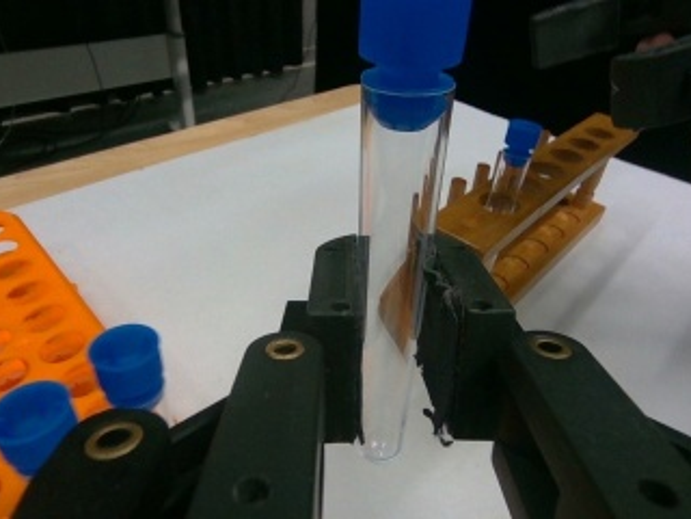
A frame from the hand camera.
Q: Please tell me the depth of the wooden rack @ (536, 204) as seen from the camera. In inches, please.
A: 9.8 inches.
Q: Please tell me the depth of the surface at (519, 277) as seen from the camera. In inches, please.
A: 12.4 inches.
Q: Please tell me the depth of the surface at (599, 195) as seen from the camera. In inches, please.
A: 17.5 inches.
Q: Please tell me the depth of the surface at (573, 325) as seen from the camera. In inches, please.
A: 11.9 inches.
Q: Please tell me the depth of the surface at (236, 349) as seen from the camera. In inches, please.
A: 10.5 inches.
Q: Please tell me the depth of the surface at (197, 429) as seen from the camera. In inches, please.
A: 2.7 inches.
